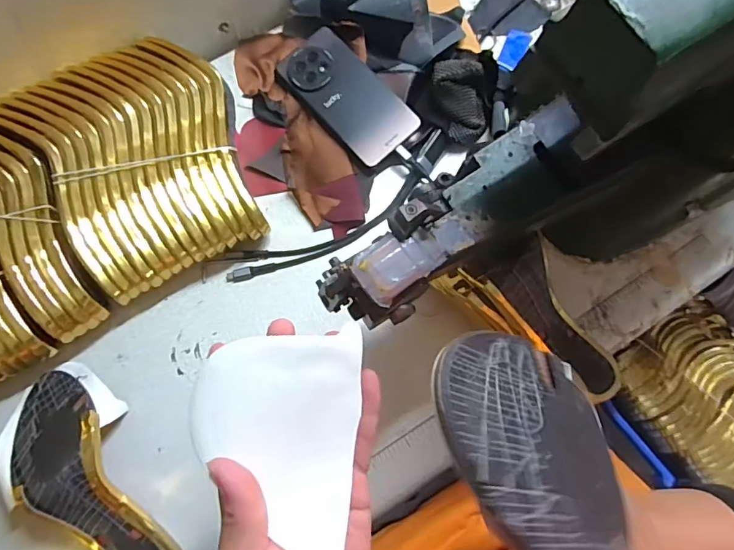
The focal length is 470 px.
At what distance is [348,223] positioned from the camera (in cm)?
50.5

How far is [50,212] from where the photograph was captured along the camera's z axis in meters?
0.423

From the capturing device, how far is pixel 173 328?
468mm

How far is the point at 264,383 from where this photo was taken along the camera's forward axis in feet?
0.884

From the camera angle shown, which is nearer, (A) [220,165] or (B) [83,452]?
(B) [83,452]

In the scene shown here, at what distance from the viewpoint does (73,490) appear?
0.388 meters

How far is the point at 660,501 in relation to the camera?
0.285 m

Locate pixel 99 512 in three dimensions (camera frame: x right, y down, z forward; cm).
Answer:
(-23.2, 20.6, 39.8)

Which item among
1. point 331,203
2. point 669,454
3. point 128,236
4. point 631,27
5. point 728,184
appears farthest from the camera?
point 669,454

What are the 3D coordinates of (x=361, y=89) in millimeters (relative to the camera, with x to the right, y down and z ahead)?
(-7, -202, 521)

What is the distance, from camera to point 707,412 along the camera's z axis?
767 mm

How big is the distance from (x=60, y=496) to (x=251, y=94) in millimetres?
438

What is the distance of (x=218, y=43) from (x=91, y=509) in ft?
1.661

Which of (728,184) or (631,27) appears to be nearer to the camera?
(631,27)

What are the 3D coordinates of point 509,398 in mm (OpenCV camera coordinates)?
(46, 40, 154)

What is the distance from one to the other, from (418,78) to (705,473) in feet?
2.391

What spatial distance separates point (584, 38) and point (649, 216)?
10.90 inches

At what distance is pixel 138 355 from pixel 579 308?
45.3 cm

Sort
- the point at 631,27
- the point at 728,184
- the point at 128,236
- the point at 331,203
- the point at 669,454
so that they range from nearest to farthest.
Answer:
the point at 631,27
the point at 728,184
the point at 128,236
the point at 331,203
the point at 669,454

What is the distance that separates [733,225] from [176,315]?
0.608 m

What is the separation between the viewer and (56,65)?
0.475 m

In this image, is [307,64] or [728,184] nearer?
[728,184]

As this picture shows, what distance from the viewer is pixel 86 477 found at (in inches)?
15.36
